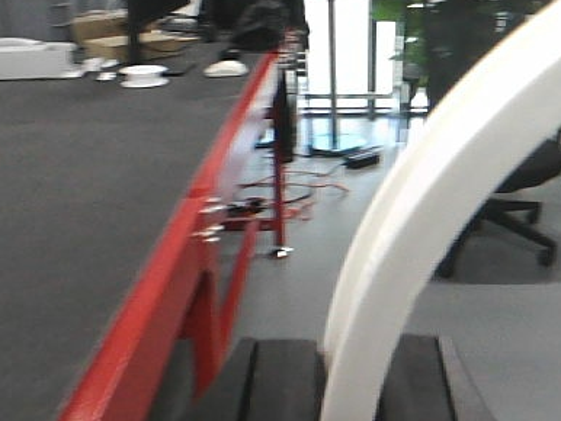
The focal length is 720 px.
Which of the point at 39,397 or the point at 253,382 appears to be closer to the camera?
the point at 253,382

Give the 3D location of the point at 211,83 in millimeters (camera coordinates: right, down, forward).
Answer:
(-167, -311, 1762)

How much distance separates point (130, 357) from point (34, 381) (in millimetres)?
82

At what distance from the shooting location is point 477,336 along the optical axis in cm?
248.8

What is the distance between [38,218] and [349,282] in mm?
911

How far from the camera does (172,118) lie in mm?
1439

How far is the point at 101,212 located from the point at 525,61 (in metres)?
0.92

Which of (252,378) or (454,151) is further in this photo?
(252,378)

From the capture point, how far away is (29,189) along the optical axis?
1.05 metres

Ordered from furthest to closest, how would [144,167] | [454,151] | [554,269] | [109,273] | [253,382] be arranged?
[554,269], [144,167], [109,273], [253,382], [454,151]

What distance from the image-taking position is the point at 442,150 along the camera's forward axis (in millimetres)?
81

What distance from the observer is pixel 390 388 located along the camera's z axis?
0.09 metres

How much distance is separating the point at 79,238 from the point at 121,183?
7.78 inches

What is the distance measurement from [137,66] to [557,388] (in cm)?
157.1

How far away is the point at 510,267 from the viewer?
2.93 m

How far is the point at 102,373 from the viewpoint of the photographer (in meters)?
0.63

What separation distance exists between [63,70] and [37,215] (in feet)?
3.21

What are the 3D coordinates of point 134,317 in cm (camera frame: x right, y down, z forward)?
(-14.2, 10.5, 72.4)

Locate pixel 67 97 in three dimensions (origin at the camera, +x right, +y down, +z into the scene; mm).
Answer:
(-462, -246, 1603)

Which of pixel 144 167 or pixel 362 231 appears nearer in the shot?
pixel 362 231

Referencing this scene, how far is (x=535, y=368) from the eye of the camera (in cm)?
230.8

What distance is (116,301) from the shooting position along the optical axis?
0.74 metres

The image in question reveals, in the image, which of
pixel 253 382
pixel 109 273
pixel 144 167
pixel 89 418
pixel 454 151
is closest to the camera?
pixel 454 151
